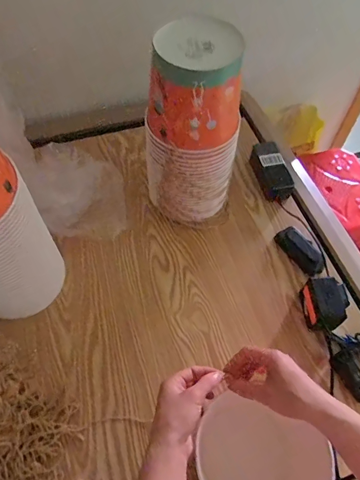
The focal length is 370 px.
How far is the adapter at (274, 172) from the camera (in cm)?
80.6
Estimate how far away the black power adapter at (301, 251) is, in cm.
72.3
